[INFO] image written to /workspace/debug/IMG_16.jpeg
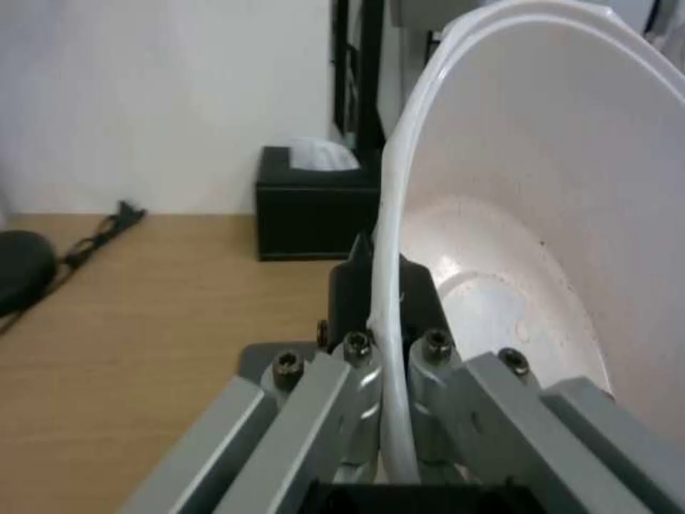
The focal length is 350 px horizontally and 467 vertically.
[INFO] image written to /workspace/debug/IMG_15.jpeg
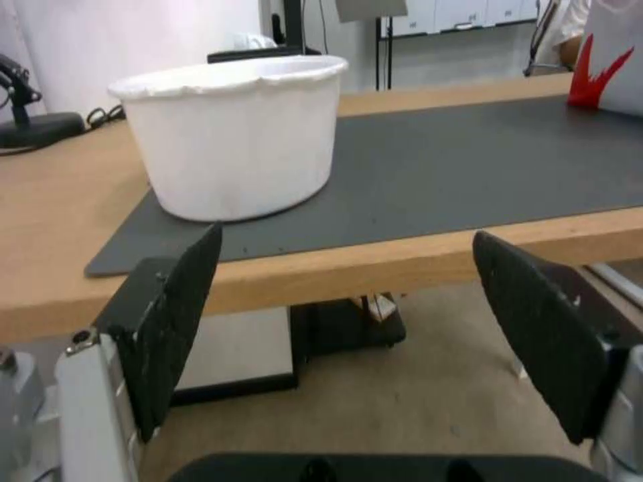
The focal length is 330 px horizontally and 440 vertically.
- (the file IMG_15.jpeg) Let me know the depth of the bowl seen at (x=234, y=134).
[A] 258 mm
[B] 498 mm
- A
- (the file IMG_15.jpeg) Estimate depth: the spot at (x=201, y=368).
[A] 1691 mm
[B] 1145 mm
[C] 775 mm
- B
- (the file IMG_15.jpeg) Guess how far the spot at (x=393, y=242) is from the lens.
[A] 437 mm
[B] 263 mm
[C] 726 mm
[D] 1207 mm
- B
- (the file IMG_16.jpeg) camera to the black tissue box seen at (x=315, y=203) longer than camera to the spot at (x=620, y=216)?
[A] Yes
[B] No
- A
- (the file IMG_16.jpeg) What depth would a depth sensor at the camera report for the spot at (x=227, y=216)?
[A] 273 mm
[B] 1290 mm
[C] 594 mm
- C
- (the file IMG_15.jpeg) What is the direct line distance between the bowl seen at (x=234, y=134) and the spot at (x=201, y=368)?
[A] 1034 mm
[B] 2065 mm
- A
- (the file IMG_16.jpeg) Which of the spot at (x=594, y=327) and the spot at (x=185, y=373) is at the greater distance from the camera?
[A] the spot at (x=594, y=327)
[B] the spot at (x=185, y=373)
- B
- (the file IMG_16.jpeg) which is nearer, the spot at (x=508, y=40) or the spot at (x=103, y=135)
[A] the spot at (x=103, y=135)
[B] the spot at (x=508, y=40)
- B
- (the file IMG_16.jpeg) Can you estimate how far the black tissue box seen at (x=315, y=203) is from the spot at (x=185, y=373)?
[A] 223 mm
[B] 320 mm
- A
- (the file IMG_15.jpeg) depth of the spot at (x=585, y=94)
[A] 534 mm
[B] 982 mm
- A
